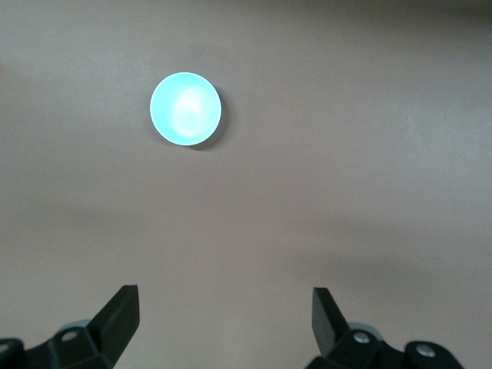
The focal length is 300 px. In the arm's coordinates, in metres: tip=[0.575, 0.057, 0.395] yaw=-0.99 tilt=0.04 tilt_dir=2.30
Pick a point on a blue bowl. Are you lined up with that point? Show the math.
Blue bowl: pixel (185, 101)
Where the gripper would land: (249, 191)
Error right in the picture ~ -0.111 m
Error up in the picture ~ 0.164 m
Picture right, in the arm's axes = (cos(yaw), sin(yaw)) = (cos(-0.99), sin(-0.99)) = (0.549, -0.836)
Picture up, in the arm's axes = (-sin(yaw), cos(yaw)) = (0.836, 0.549)
Move = error right * picture right + error up * picture up = -0.111 * (0.549, -0.836) + 0.164 * (0.836, 0.549) = (0.076, 0.183) m
Goal = tip + move = (0.575, 0.057) + (0.076, 0.183) = (0.651, 0.240) m
Length of the move = sqrt(0.076**2 + 0.183**2) = 0.198 m
Lined up (within 0.02 m)? 0.198 >= 0.02, so no
